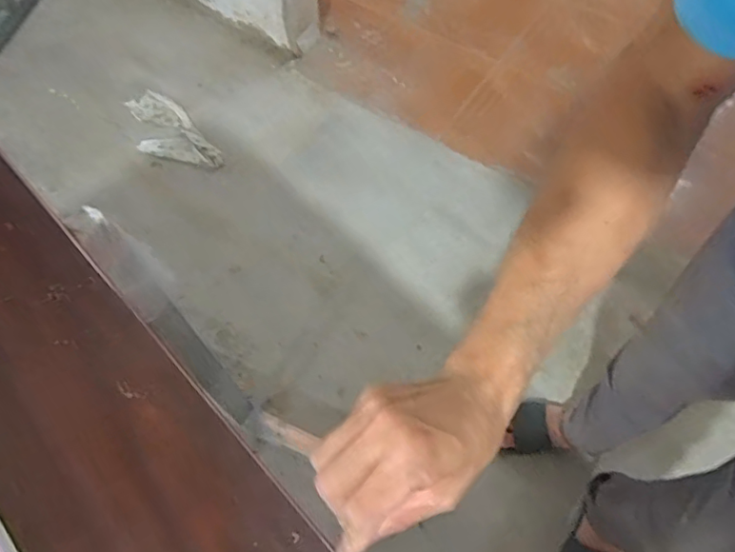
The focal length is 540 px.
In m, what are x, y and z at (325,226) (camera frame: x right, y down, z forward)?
(-0.113, -0.131, 1.444)

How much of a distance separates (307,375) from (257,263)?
33.2 cm

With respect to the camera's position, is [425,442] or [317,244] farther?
[317,244]

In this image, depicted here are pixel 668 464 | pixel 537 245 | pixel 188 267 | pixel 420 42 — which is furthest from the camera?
pixel 420 42

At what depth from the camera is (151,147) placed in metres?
1.62

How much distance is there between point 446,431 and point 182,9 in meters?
2.09

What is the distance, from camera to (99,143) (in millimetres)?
1662

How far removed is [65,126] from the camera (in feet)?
5.61

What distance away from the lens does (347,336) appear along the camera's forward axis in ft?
4.26

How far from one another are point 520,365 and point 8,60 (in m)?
2.06

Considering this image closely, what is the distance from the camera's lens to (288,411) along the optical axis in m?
1.21

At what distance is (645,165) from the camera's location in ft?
1.18

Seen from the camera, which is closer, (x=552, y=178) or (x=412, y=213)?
(x=552, y=178)

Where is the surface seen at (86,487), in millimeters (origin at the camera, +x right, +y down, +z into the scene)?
(-194, 146, 374)

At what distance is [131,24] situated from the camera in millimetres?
1961

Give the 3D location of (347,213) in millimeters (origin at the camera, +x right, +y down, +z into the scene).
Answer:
(-52, -167, 1457)

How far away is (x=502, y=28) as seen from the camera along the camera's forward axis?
1.85m

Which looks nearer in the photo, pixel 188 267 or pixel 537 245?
pixel 537 245

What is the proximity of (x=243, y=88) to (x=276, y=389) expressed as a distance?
100.5cm

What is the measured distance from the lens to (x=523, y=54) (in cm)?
177.8

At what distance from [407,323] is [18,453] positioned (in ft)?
3.23

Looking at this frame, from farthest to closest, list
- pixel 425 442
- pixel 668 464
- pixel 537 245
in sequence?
1. pixel 668 464
2. pixel 537 245
3. pixel 425 442

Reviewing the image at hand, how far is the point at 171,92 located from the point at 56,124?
1.213ft
